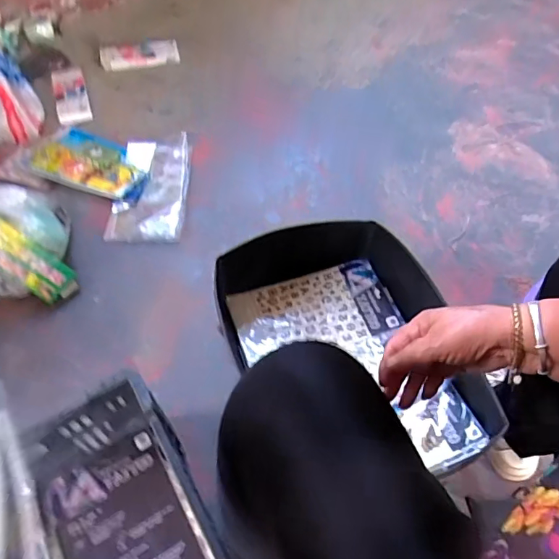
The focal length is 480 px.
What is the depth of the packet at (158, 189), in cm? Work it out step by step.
Opposite edges: (182, 131), (166, 242)
True size ≈ 25.5 cm
Apparent size = √((182 − 166)² + (242 − 131)²) = 112 px
Depth = focal length × true size / apparent size = 480 × 25.5 / 112 = 109.3 cm
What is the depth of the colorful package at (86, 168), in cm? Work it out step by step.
Opposite edges: (31, 146), (142, 184)
True size ≈ 27.8 cm
Apparent size = √((142 − 31)² + (184 − 146)²) = 117 px
Depth = focal length × true size / apparent size = 480 × 27.8 / 117 = 114.1 cm
